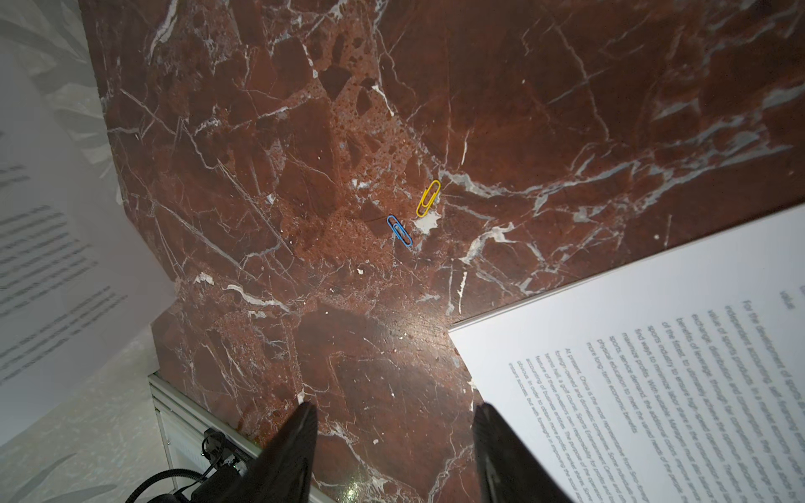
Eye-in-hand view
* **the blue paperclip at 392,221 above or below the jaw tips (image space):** above
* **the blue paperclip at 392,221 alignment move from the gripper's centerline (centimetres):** 0.3 left, then 0.7 up
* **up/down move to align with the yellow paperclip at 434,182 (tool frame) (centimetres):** 3.9 up
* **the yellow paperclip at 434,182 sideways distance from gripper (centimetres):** 2.8 right
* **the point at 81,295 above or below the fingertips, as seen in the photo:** above
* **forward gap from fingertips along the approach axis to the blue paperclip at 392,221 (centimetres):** 15.3
